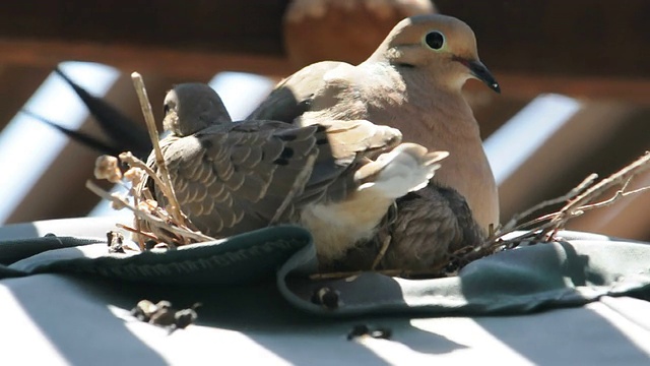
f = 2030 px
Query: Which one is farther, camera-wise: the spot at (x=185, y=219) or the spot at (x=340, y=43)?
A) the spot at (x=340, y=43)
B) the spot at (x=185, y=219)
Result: A) the spot at (x=340, y=43)
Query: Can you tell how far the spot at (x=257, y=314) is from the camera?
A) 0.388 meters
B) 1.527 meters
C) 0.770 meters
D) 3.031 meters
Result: C) 0.770 meters
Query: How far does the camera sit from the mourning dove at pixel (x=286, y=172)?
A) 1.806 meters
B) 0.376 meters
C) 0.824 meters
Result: C) 0.824 meters
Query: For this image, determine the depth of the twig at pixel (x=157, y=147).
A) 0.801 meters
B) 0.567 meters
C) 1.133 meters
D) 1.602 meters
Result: A) 0.801 meters
